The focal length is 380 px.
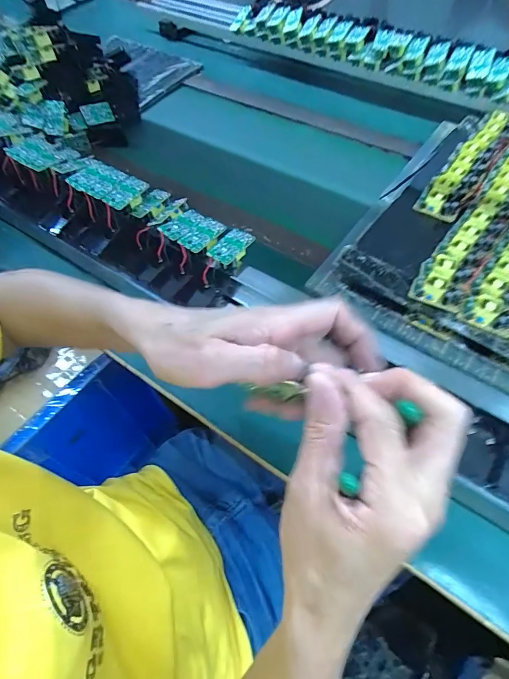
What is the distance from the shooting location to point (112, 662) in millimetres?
314

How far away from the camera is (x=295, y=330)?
0.756 feet

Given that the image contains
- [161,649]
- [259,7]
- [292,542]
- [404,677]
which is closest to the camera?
[292,542]

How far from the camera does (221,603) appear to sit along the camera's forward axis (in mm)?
443

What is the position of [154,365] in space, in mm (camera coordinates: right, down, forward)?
(-64, 16, 241)

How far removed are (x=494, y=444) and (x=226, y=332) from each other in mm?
327

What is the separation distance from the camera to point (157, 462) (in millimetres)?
574

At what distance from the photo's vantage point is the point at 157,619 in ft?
1.238

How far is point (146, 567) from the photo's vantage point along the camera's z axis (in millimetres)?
389

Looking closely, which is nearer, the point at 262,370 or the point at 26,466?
the point at 262,370

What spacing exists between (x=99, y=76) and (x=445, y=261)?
855mm

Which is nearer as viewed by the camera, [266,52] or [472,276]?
[472,276]

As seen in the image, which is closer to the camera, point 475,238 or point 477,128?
point 475,238

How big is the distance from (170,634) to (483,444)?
0.374 metres

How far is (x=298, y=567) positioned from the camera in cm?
19.8

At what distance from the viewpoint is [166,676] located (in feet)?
1.187

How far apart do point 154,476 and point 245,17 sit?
97.8 cm

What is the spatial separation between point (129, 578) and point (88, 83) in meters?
0.955

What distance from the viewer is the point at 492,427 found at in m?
0.386

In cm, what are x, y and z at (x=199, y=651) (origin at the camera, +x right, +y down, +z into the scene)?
(-5.8, 32.6, 39.5)

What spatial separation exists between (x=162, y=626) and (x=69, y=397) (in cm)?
31.4

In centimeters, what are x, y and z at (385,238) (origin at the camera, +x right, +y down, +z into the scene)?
(20.2, -15.6, 58.4)

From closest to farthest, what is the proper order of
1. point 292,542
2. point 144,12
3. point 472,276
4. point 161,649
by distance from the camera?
point 292,542
point 161,649
point 472,276
point 144,12
